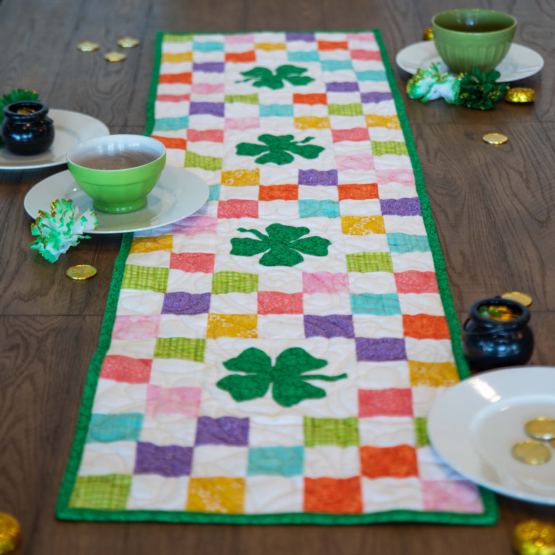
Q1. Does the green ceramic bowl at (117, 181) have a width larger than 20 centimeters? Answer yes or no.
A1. No

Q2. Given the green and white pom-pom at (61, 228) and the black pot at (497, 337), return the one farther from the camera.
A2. green and white pom-pom

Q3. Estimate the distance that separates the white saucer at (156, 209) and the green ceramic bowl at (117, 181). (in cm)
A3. 7

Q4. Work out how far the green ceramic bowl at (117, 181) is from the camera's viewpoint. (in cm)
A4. 113

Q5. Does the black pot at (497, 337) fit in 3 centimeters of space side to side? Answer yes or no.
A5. No

